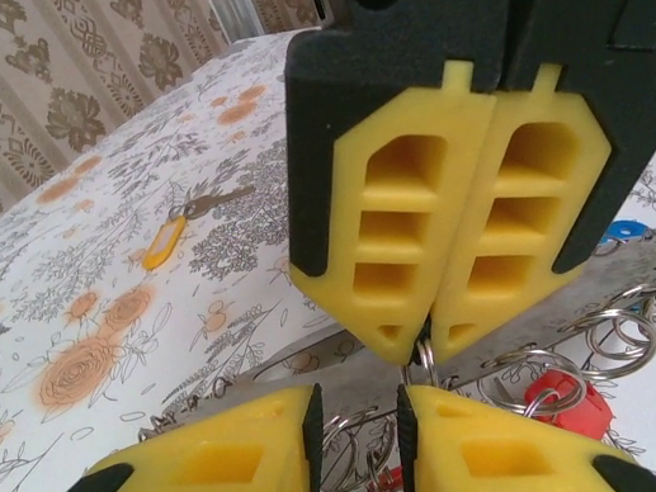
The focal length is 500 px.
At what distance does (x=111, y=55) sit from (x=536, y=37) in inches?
25.06

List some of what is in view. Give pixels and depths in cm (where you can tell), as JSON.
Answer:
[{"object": "red-headed silvery key", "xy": [565, 406], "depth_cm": 13.1}, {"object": "yellow-headed key", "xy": [166, 239], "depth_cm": 33.1}, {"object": "small wire split rings", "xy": [649, 315]}]

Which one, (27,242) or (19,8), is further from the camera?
(19,8)

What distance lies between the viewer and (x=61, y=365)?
0.886 ft

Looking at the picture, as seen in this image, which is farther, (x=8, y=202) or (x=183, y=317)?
(x=8, y=202)

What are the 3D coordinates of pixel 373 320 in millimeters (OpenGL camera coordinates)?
(8, -13, -88)

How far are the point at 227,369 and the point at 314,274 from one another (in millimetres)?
163

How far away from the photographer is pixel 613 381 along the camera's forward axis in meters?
0.162

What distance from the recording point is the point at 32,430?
24.1cm

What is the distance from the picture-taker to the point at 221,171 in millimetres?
383

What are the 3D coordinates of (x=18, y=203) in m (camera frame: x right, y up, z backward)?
(-0.293, 0.041, -0.478)

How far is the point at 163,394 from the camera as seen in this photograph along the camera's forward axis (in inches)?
9.04

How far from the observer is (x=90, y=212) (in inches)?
16.07

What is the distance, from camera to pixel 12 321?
1.057 ft

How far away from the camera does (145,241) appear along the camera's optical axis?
34.1cm

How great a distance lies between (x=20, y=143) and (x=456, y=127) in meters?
0.574

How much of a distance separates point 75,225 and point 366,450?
321 millimetres

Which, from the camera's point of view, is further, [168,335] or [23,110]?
[23,110]
